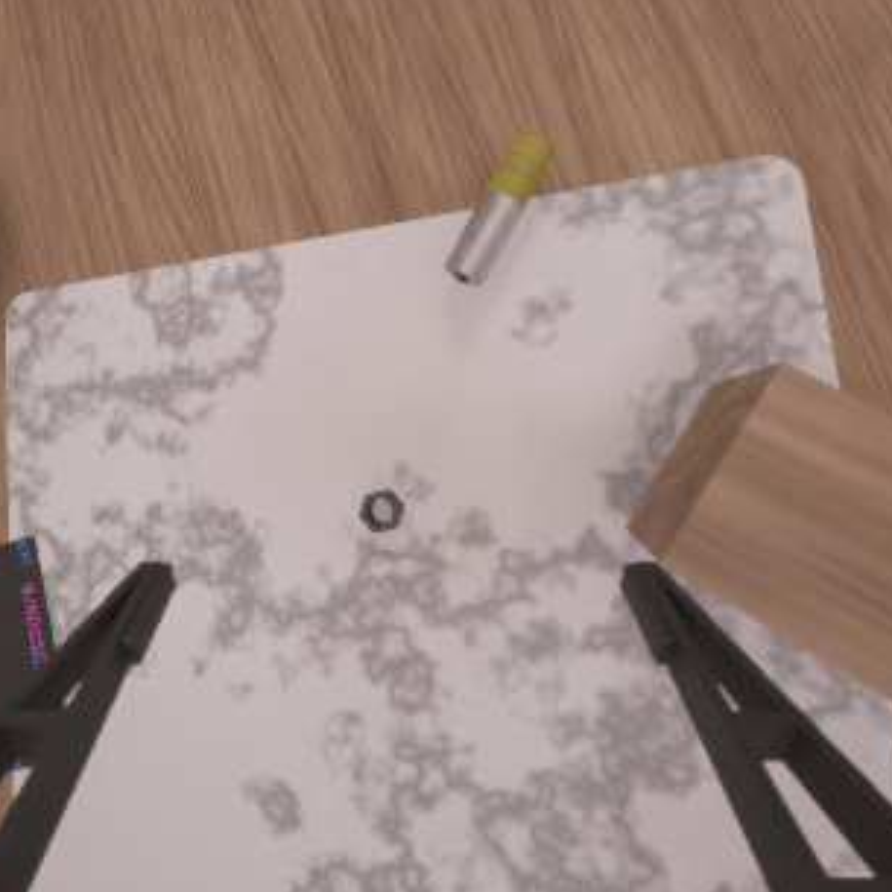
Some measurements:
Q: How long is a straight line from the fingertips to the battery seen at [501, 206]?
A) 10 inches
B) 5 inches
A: B)
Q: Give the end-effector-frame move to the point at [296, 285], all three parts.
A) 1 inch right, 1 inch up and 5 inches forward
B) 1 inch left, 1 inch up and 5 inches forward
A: B)
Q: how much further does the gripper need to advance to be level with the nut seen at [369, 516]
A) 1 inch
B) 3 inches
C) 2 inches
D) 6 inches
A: B)
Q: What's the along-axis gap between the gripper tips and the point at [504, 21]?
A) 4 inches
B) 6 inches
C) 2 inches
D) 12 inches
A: B)
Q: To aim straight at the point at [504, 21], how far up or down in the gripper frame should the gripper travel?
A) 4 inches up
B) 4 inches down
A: A)
